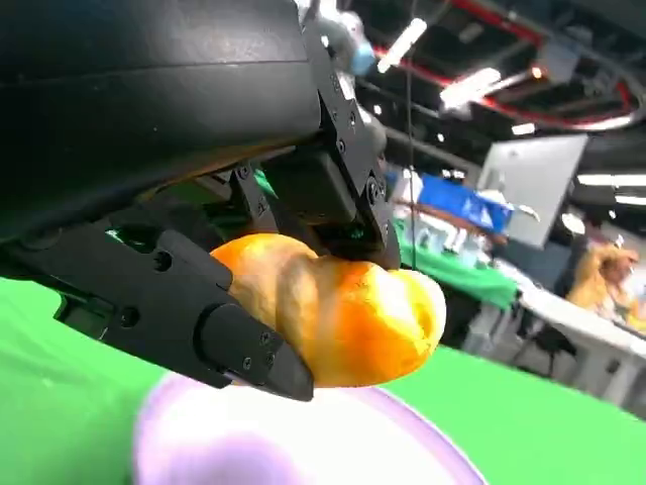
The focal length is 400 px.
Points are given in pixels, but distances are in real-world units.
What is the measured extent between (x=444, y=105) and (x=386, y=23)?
1.74m

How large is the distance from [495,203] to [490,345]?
0.34 metres

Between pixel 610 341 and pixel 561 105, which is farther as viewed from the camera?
pixel 561 105

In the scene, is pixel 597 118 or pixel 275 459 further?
pixel 597 118

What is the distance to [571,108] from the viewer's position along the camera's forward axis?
206.61 inches

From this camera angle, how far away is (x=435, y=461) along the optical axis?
254 mm

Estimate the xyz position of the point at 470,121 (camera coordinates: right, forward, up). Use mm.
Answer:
(2188, 6098, 1888)

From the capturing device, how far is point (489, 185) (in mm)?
1518

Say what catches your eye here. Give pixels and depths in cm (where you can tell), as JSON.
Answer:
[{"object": "bread", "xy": [343, 314]}, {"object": "plate", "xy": [303, 445], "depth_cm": 23.5}]

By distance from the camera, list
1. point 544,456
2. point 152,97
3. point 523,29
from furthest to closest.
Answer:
point 523,29
point 544,456
point 152,97

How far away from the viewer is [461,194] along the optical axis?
1.00m

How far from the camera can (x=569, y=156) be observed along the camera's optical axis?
1188mm

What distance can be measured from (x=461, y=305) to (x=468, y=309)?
21 millimetres

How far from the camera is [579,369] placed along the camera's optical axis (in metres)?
1.09

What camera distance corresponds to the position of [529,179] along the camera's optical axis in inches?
52.10

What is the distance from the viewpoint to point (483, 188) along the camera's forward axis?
154.2 cm

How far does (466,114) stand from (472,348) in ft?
19.25

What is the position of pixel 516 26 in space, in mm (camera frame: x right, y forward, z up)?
(1891, 3963, 2198)
